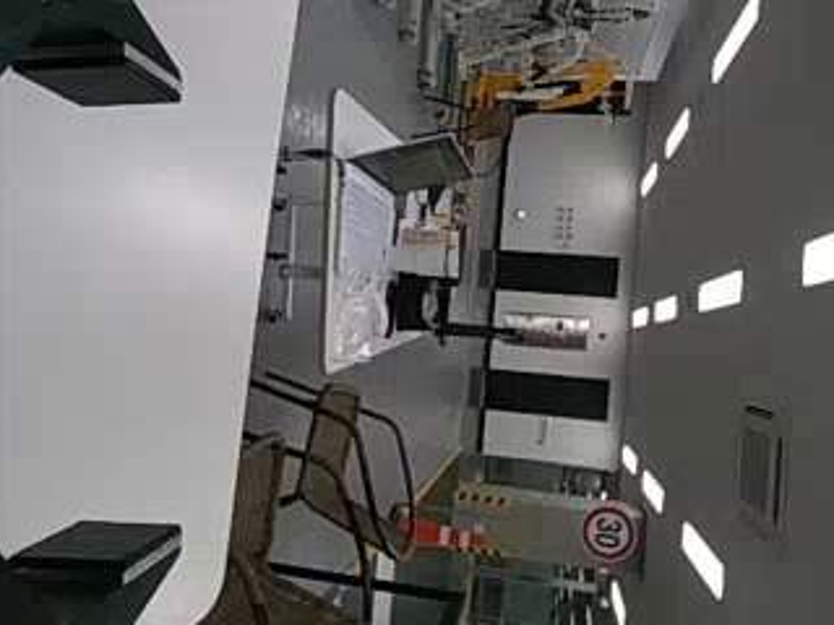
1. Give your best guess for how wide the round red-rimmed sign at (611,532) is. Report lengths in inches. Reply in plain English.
The width across the round red-rimmed sign at (611,532) works out to 17.1 in.
